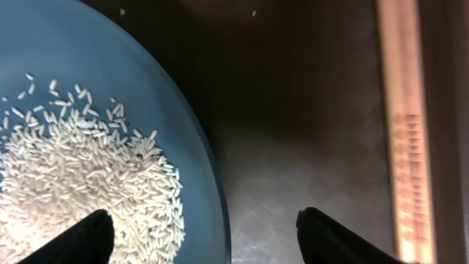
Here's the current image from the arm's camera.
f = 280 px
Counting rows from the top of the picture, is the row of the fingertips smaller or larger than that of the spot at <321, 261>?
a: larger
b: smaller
b
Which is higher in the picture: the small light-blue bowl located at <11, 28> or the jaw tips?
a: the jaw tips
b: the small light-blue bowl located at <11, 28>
b
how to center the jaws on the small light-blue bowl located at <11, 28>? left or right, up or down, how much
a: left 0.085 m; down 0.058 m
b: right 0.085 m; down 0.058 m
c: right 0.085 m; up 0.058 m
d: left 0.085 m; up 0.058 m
d
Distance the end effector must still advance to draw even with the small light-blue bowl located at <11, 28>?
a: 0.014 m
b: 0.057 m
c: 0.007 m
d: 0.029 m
b
